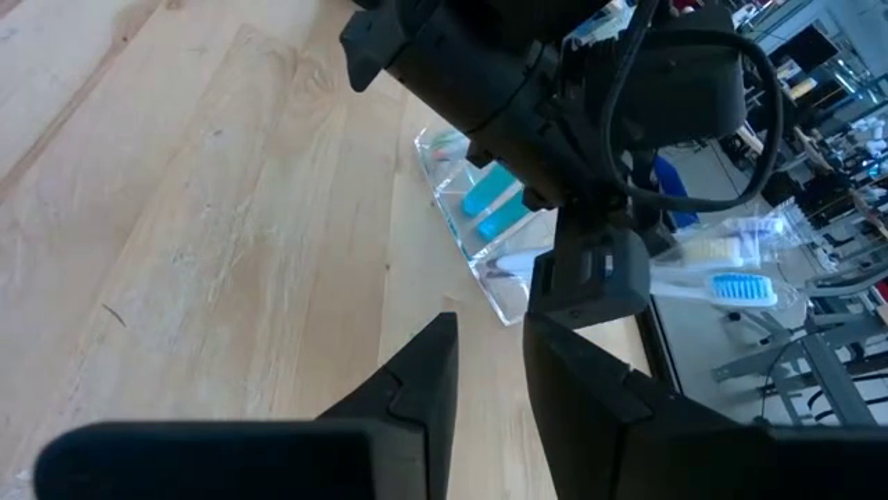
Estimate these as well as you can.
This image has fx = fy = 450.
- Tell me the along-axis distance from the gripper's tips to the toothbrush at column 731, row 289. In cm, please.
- Approx. 11.6 centimetres
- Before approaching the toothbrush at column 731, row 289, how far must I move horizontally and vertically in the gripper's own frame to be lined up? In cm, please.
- Right: 13.8 centimetres, down: 4.4 centimetres
